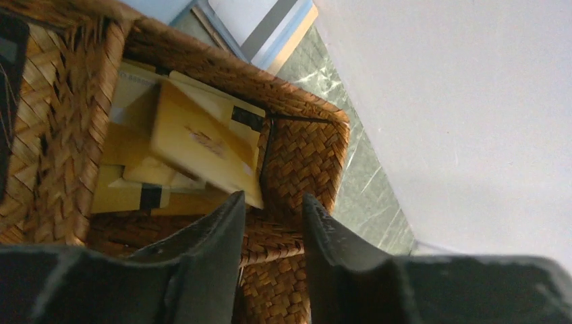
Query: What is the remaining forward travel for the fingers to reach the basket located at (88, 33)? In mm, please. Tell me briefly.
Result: 24 mm from the fingertips.
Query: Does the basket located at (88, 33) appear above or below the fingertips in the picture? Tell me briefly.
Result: The basket located at (88, 33) appears above the fingertips in the picture.
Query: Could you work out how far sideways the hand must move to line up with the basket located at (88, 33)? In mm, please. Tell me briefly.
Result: 67 mm to the left.
